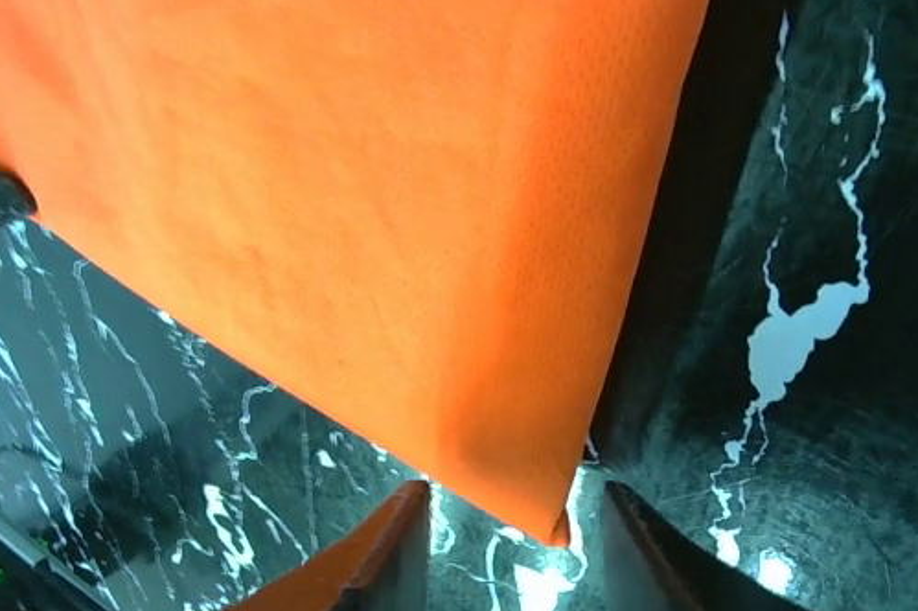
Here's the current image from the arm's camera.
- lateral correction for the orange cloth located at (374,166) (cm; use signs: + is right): -3
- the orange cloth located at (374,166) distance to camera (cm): 14
